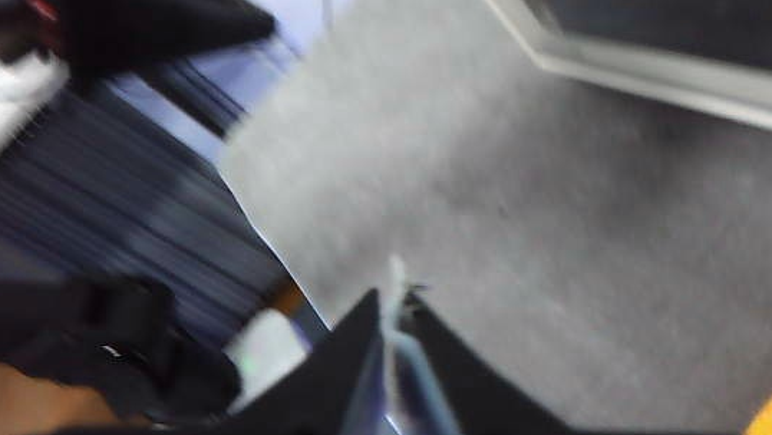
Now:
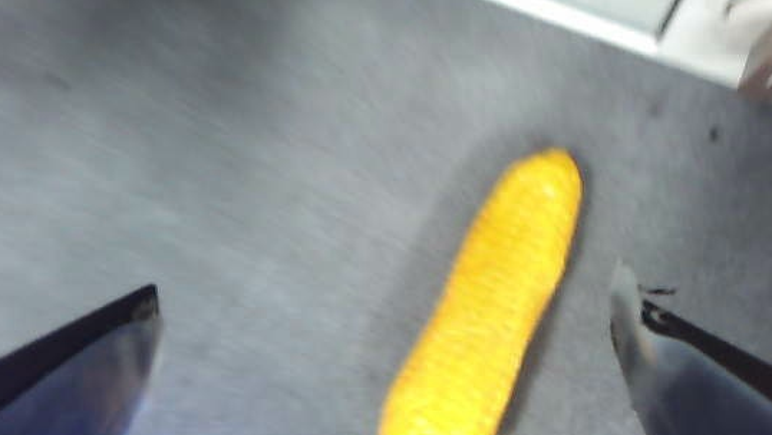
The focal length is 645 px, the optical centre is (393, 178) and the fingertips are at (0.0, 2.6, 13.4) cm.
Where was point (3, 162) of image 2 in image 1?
[459, 261]
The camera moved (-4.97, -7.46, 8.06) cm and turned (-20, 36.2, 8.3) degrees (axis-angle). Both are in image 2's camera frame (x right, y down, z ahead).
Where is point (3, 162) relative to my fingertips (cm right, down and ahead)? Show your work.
Same point in image 1: (459, 261)
Lens distortion: small
With the camera's turn undone = (459, 261) rotated by (20, -36.2, -8.3) degrees = (4, 43)
Disparity in y = 43 - 162 = -119 px
Pixels from centre = 43 - 178 = -135 px
Depth = (focal length * move down - pixels from centre * move ahead) / disparity = (645 * (-7.46) - (-135) * 8.06) / (-119) = (-4811.7 - (-1088.1)) / (-119) = -3723.6 / (-119) = 31.3 cm
Right of the camera ≈ -18.7 cm
Down from the camera ≈ -0.8 cm
Offset = (right, down, depth) - fingertips = (-18.7, -0.8, 31.3) - (0.0, 2.6, 13.4) = (-18.7, -3.4, 17.9) cm
Between the fingers? no
